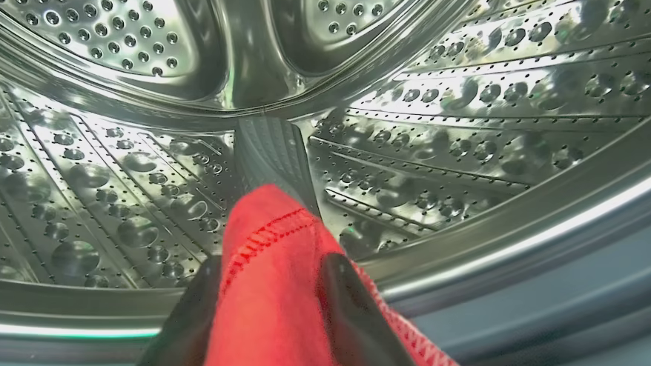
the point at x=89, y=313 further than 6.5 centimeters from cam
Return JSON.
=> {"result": true}
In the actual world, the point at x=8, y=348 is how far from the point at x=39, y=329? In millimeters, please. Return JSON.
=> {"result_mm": 8}
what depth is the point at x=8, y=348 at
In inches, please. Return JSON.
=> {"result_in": 3.0}
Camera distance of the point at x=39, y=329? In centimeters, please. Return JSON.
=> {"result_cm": 8.3}
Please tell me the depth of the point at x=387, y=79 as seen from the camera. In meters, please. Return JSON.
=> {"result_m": 0.338}
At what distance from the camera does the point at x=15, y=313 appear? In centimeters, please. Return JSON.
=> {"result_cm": 8.4}
